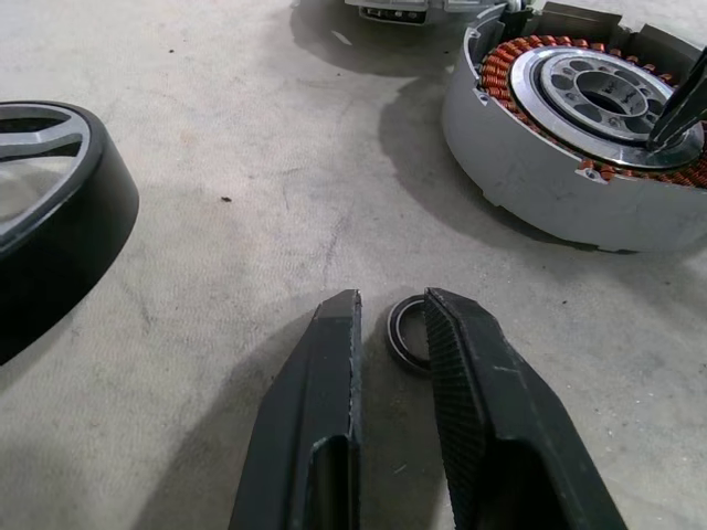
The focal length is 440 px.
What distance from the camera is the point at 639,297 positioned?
0.12 m

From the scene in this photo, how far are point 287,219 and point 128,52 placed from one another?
0.09 metres

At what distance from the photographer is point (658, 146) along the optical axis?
116 millimetres

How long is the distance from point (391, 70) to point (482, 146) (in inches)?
2.66

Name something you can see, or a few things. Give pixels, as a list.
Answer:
- small ring (408, 334)

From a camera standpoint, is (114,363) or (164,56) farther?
(164,56)

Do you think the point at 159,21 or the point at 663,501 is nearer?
the point at 663,501

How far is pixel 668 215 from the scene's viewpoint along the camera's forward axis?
0.351 feet

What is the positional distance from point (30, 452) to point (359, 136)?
0.12 m

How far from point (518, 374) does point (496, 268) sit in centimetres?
5.2

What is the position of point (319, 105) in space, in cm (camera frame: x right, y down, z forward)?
(-1.2, -5.7, 14.8)

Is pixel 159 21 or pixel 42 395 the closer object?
pixel 42 395

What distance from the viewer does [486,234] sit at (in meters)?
0.12

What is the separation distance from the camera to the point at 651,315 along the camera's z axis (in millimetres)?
113

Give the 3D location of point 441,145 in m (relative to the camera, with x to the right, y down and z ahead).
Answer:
(0.029, -0.042, 0.145)

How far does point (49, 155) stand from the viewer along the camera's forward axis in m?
0.11

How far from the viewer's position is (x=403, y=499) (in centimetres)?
8.0

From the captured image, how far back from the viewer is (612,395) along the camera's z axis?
0.319 ft
